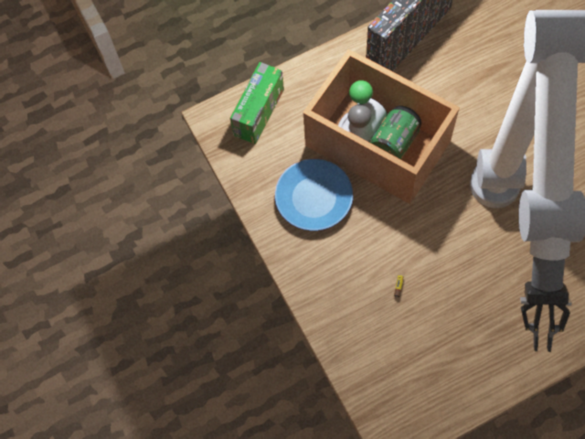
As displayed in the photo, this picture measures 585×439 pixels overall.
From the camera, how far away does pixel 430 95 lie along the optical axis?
2.098 meters

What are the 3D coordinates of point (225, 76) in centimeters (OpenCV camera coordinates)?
(-25.2, -53.6, 340.1)

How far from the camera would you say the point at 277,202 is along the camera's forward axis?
2171 mm

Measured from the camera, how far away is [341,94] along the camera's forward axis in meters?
2.256

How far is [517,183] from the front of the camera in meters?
2.072

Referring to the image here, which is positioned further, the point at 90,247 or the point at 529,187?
the point at 90,247

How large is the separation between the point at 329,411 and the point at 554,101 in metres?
1.625

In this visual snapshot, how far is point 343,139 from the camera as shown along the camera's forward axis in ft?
6.864

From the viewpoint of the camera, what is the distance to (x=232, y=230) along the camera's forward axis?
10.382 ft

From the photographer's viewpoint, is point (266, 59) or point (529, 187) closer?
point (529, 187)

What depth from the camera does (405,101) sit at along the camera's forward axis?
2.178 metres

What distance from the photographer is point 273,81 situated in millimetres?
2216

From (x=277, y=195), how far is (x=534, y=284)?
74.2 centimetres

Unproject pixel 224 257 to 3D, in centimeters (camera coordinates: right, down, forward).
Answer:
(-23.5, 13.1, 312.8)

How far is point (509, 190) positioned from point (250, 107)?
648 mm

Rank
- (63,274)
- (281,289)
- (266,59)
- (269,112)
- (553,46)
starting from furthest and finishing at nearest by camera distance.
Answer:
(266,59), (63,274), (269,112), (281,289), (553,46)

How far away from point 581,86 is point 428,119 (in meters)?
0.422
